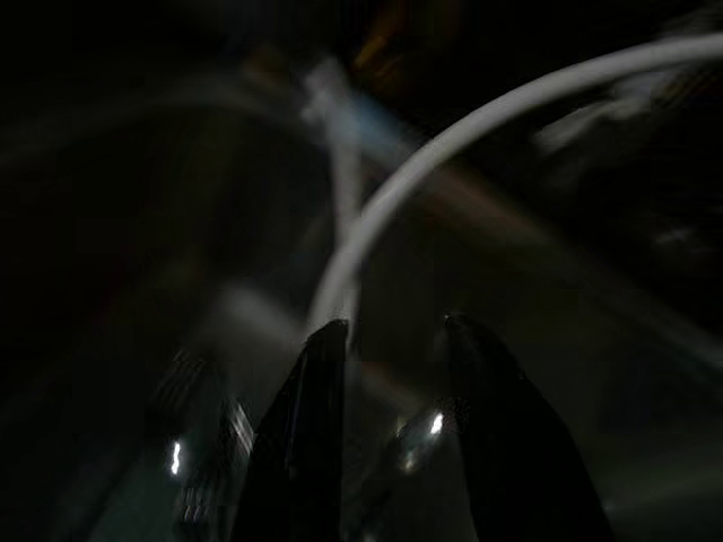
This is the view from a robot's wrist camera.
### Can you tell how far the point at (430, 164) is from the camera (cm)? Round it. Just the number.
19

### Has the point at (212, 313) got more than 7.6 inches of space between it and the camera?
yes

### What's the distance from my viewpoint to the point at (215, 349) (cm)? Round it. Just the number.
37

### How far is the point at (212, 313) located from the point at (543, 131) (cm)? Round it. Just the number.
29

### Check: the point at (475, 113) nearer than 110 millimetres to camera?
no

